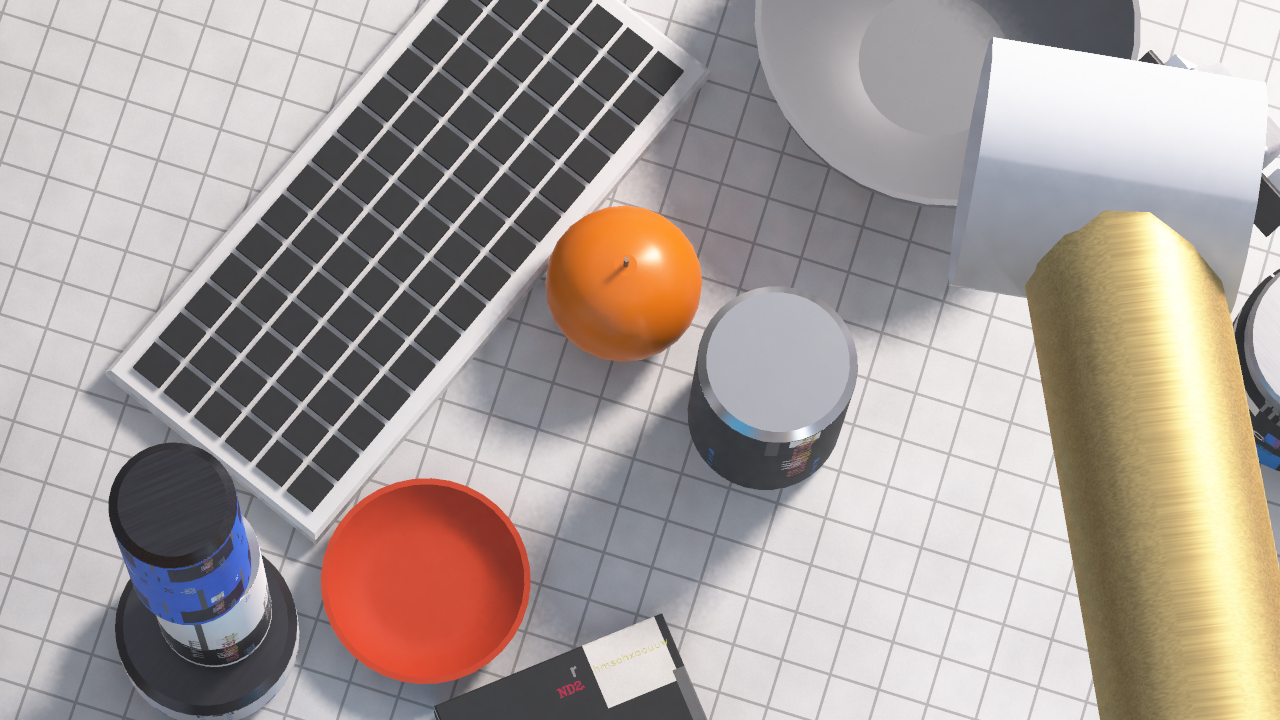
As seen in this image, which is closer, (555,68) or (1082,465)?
(1082,465)

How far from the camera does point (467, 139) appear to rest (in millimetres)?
2283

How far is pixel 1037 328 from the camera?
1650 millimetres

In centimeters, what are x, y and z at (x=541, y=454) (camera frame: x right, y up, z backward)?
(-4.7, -4.5, -226.1)

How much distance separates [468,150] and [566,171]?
4.9 cm

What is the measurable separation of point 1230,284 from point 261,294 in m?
0.724

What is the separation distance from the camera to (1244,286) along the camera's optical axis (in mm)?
2293

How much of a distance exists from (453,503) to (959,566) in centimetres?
24.4

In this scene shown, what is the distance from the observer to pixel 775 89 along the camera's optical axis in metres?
2.233

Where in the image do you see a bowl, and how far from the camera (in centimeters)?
[425, 581], 224.0 centimeters

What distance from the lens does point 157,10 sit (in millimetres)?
2308

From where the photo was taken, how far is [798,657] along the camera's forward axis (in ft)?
7.353

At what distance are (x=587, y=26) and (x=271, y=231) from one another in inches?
7.24

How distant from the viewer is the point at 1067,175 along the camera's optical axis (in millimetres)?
1635

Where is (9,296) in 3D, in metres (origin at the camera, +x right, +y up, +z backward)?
(-0.304, 0.031, -2.271)

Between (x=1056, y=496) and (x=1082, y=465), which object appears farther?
(x=1056, y=496)

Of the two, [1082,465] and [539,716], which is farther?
[539,716]

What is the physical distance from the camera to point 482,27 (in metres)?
2.294
